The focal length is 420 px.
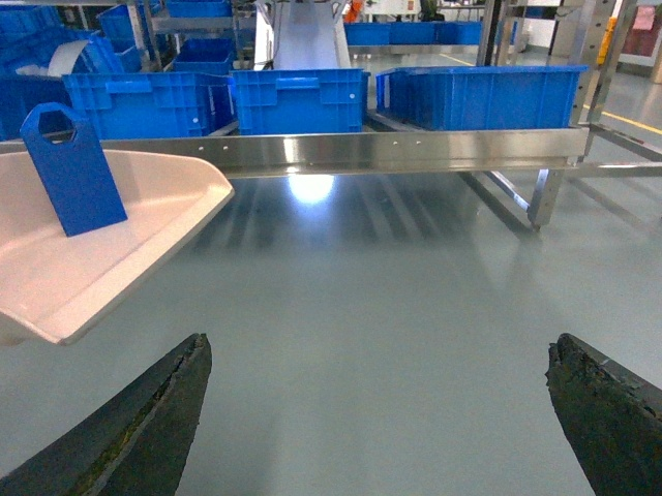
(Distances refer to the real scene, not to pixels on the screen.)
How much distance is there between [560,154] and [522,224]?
1.091 feet

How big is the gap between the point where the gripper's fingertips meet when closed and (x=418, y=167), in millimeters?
1041

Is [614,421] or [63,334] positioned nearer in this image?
[614,421]

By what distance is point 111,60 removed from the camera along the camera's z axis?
1.584 m

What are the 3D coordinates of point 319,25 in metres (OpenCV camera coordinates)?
(-0.094, -1.108, 1.984)

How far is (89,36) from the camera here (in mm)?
1432

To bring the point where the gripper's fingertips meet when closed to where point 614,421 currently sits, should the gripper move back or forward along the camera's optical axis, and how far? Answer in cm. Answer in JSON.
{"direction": "back", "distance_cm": 2.4}

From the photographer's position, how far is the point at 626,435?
7.5 centimetres

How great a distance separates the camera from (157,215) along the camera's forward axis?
0.333 metres

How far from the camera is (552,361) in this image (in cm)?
9.9

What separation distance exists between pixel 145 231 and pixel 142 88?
887mm

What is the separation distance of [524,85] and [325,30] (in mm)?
1255

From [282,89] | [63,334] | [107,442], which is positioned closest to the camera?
[107,442]

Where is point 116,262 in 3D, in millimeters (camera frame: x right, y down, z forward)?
(-146, 5, 271)

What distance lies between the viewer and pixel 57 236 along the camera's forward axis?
31.4 centimetres

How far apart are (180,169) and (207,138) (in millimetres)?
727

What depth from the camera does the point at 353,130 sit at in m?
1.098

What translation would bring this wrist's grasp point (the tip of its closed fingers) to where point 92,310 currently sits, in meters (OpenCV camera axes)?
(-0.138, 0.006, 0.115)

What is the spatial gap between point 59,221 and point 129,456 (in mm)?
324

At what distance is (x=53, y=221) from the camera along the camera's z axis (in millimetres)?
325

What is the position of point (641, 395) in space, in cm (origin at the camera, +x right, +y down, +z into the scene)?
(5.6, 2.6, 7.7)

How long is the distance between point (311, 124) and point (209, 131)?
32.4cm

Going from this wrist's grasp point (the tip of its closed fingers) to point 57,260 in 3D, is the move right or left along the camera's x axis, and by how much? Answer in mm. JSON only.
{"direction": "left", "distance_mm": 197}

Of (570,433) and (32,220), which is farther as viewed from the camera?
(32,220)

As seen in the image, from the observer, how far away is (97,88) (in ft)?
3.344

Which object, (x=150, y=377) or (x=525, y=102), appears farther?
(x=525, y=102)

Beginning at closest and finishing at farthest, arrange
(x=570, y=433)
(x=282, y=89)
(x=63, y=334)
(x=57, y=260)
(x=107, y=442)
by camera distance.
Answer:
(x=107, y=442) → (x=570, y=433) → (x=63, y=334) → (x=57, y=260) → (x=282, y=89)
